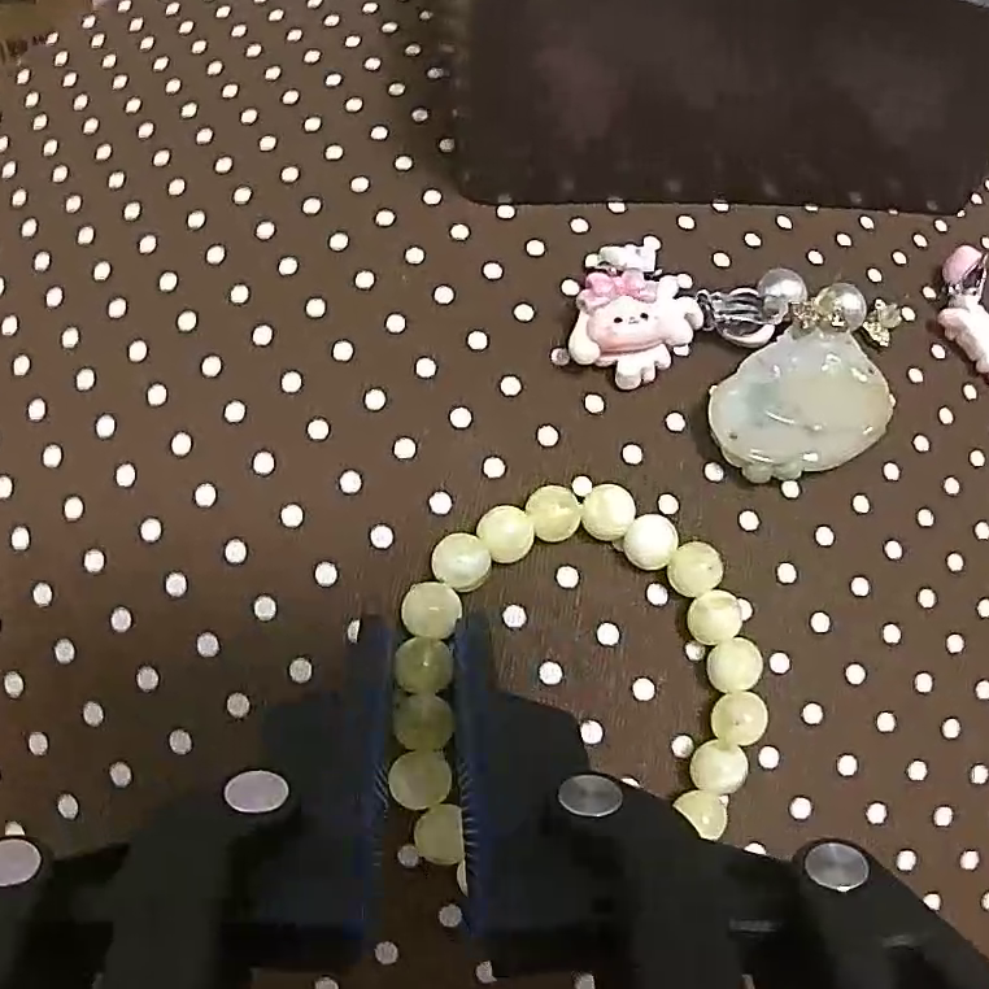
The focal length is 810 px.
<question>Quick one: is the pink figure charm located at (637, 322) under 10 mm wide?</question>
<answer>No.</answer>
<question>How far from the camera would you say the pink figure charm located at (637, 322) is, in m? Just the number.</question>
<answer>0.147</answer>
